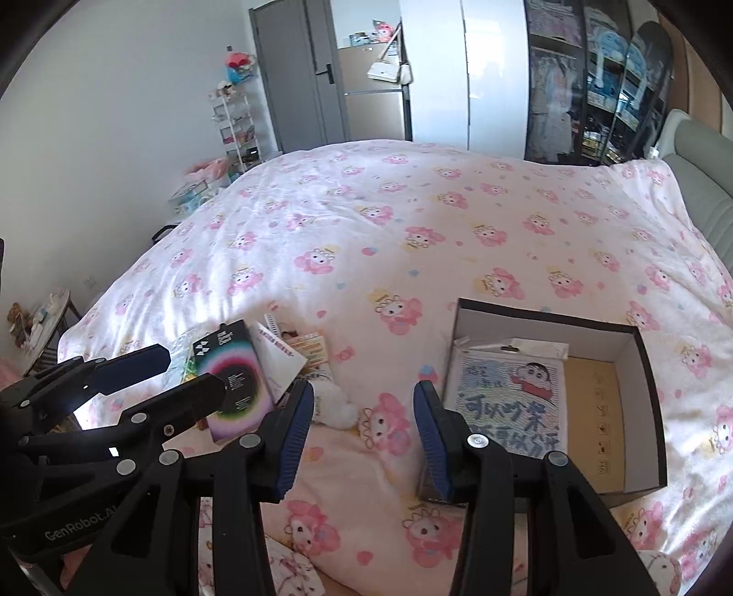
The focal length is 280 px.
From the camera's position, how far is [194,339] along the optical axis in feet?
1.47

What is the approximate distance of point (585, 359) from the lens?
0.33m

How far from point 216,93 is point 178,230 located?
5.898 ft

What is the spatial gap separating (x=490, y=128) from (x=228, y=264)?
5.627 feet

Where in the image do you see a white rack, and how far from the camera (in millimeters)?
(234, 129), 1857 millimeters

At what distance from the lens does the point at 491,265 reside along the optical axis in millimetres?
517

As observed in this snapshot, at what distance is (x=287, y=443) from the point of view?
0.267 ft

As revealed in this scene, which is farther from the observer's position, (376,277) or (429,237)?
(429,237)

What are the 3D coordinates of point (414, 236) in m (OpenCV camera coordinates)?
(0.113, -0.167, 0.593)

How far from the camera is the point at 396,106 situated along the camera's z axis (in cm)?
155.3

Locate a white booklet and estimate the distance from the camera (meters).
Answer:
[280,362], 0.395 meters

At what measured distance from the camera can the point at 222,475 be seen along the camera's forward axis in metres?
0.06

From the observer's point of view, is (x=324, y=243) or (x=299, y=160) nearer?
(x=324, y=243)

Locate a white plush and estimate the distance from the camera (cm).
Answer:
(332,404), 35.3 cm

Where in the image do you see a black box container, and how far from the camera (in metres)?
[550,319], 0.314 metres

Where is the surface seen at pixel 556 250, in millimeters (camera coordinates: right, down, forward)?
(448, -146, 531)

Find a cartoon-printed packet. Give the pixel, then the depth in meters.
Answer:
(509, 404), 0.304 meters

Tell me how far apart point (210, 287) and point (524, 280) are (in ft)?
2.14

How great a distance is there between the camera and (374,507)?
0.27 meters

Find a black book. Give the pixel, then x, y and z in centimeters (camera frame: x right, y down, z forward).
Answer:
[234,390], at (-18.2, 10.8, 36.1)

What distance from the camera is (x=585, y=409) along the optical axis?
283 mm

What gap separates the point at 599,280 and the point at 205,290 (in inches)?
33.88

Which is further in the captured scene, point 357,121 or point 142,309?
point 357,121
